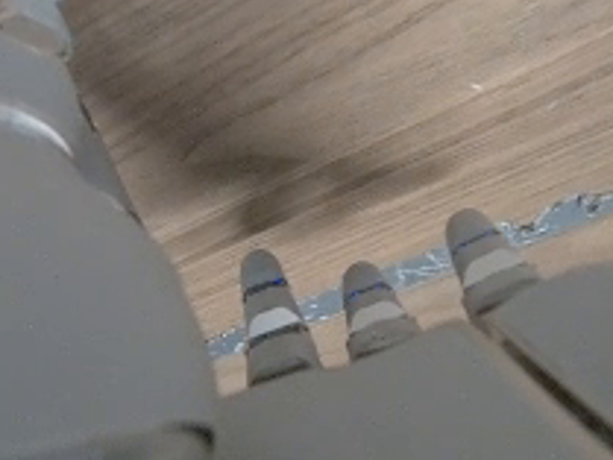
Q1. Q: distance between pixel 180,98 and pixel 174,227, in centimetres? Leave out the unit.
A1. 5.5

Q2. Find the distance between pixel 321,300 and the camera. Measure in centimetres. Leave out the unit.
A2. 28.2

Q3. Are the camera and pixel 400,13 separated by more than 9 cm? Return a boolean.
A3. True

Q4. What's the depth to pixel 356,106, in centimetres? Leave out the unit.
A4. 20.6

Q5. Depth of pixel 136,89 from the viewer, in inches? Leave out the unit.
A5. 7.3

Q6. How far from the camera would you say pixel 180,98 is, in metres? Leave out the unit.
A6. 0.191

